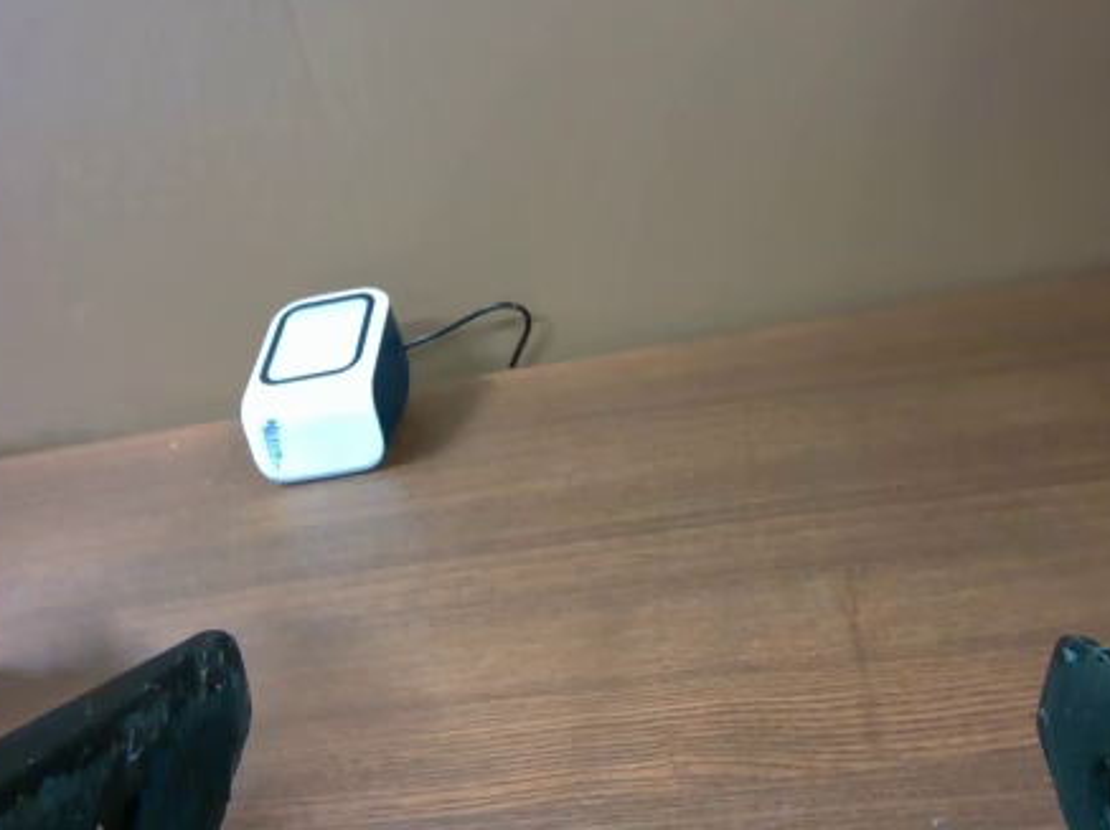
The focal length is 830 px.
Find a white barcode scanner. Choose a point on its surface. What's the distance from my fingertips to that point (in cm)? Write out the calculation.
Where the fingertips would meet: at (643, 672), depth ≈ 9.5 cm
White barcode scanner: at (323, 402), depth ≈ 52.1 cm
Forward = object depth − fingertip depth = 52.1 − 9.5 = 42.6 cm
Right of the fingertips ≈ -20.3 cm
Down from the fingertips ≈ -1.5 cm
Straight-line distance = √(forward² + right² + down²) = √(42.6² + (-20.3)² + (-1.5)²) = 47.2 cm
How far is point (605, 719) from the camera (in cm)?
32.3
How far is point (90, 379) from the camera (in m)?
0.673
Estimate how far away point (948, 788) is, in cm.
27.1
